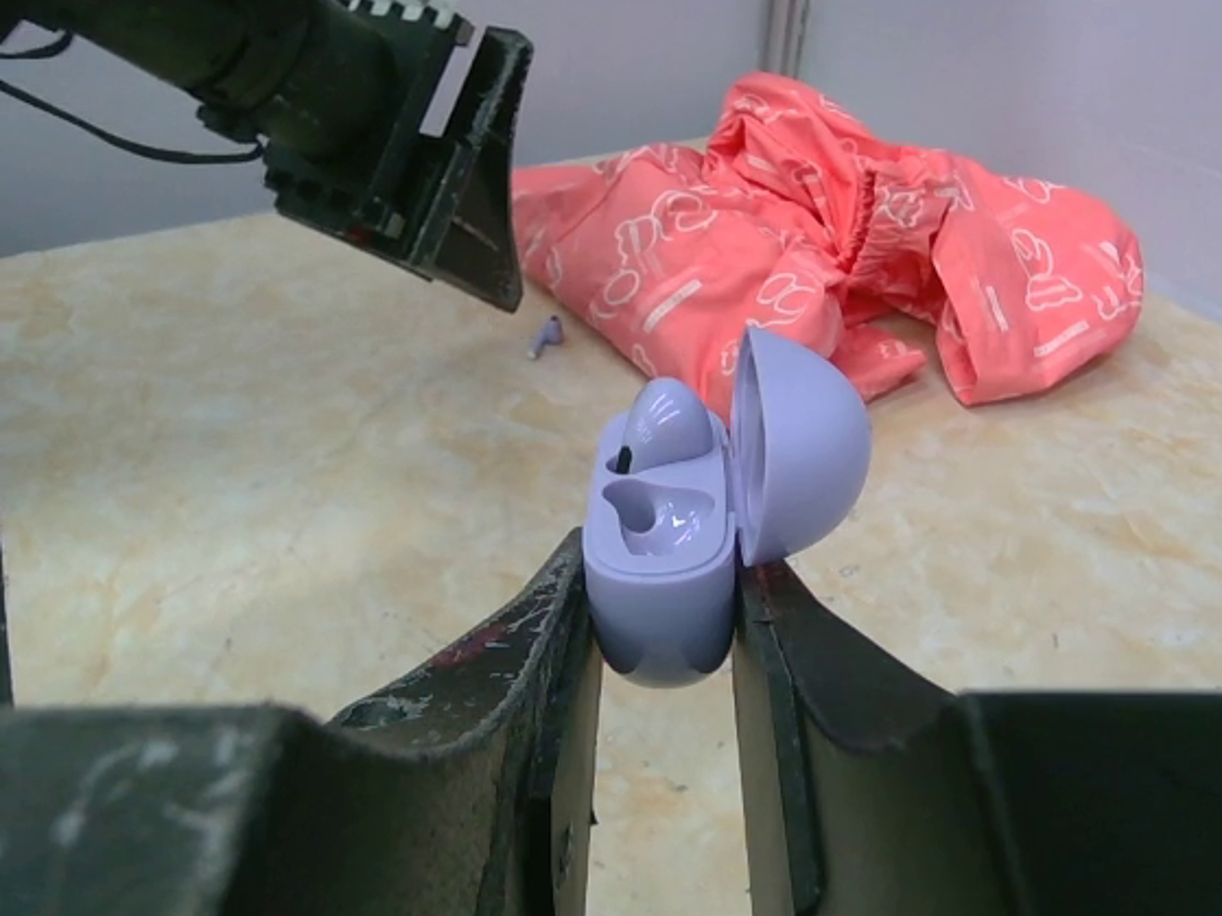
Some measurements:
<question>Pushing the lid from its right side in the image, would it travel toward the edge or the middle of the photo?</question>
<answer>the middle</answer>
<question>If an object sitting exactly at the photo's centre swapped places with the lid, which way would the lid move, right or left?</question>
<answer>left</answer>
